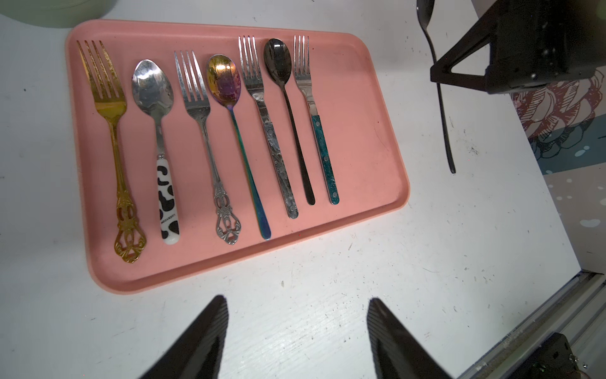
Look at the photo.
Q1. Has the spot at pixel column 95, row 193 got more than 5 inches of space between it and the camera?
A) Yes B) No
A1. A) Yes

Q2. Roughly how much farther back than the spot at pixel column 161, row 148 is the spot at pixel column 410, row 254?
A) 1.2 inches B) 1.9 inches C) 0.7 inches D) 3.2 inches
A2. D) 3.2 inches

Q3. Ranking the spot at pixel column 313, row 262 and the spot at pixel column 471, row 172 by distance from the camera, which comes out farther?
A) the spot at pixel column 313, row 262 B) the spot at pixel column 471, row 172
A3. B) the spot at pixel column 471, row 172

